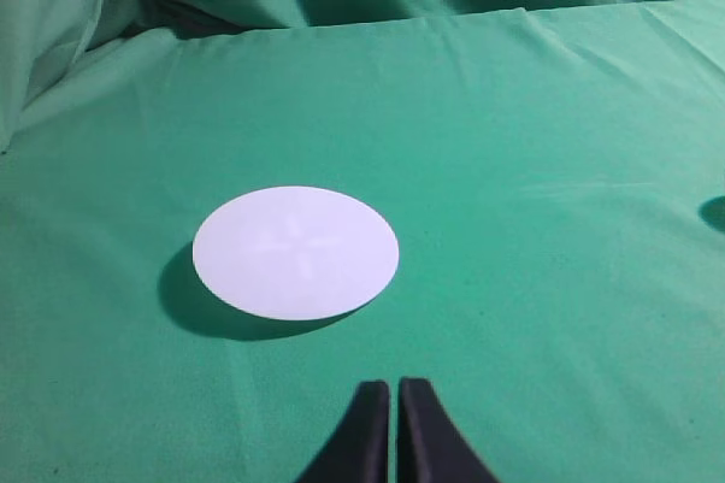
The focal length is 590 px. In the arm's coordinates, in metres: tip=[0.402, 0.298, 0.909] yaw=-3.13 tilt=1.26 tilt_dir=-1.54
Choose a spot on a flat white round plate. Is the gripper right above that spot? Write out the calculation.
Flat white round plate: pixel (295, 252)
Spot straight below the gripper: below the image
Error right in the image ≈ -0.062 m
Error up in the image ≈ 0.199 m
Image right, in the arm's axes = (cos(yaw), sin(yaw)) = (cos(-3.13), sin(-3.13)) = (-1.000, -0.012)
Image up, in the arm's axes = (-sin(yaw), cos(yaw)) = (0.012, -1.000)
Move = error right * image right + error up * image up = -0.062 * (-1.000, -0.012) + 0.199 * (0.012, -1.000) = (0.064, -0.198) m
Target = tip + move = (0.402, 0.298) + (0.064, -0.198) = (0.466, 0.100) m
Length of the move = sqrt(0.064^2 + (-0.198)^2) = 0.208 m
Lined up (within 0.02 m)? 0.208 >= 0.02, so no
